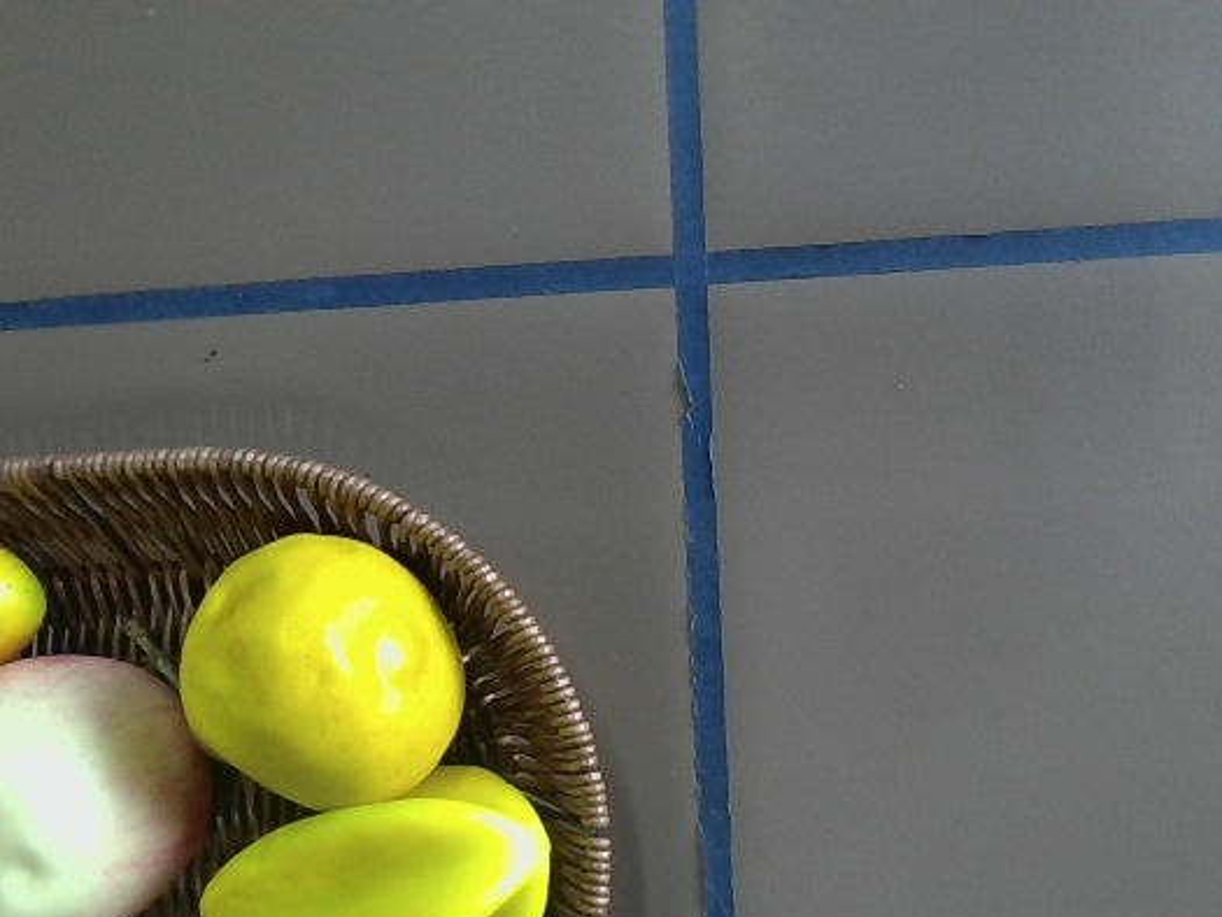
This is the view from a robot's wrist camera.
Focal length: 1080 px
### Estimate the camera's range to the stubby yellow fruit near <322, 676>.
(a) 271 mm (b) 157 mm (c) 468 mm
(a) 271 mm

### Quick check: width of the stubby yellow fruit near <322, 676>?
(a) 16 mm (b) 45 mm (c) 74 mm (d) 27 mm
(c) 74 mm

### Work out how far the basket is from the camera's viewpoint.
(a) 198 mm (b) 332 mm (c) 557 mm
(b) 332 mm

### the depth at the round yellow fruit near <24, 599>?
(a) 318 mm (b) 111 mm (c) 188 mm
(a) 318 mm

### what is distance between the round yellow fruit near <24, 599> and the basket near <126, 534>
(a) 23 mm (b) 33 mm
(b) 33 mm

